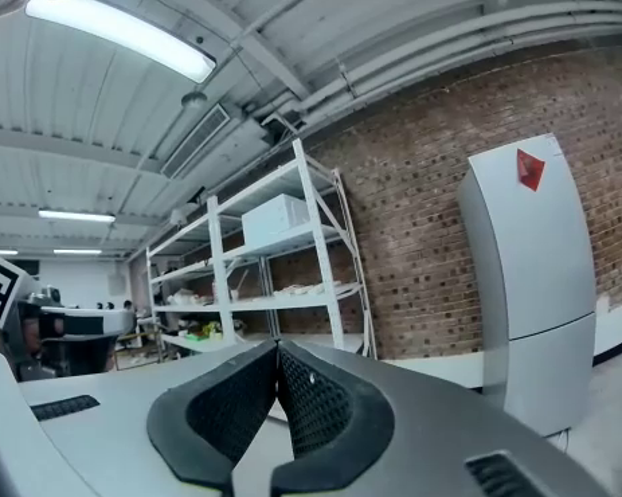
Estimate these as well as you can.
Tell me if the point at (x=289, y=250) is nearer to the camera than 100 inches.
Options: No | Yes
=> Yes
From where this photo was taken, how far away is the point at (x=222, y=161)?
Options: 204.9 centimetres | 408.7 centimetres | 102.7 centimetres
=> 204.9 centimetres
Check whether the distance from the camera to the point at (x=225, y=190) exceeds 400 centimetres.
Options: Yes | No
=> No
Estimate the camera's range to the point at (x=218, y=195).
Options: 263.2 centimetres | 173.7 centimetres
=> 263.2 centimetres
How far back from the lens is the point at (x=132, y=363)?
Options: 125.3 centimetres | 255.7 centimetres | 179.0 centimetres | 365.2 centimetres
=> 255.7 centimetres
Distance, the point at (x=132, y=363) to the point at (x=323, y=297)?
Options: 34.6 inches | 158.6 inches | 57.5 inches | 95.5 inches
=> 158.6 inches
